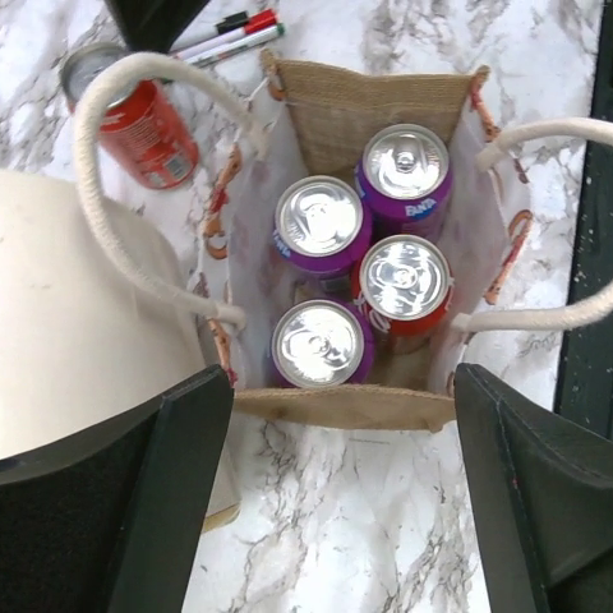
> Quick one: depth of the red beverage can at pixel <402, 280>? No need to be exact.
Approx. 30 cm.
> how wide is the red beverage can at pixel <402, 280>, more than 3.4 cm? Yes or no?
Yes.
> How far is the white handle at pixel <586, 312> from me, looking through this camera? No need to be exact.
Approx. 20 cm.
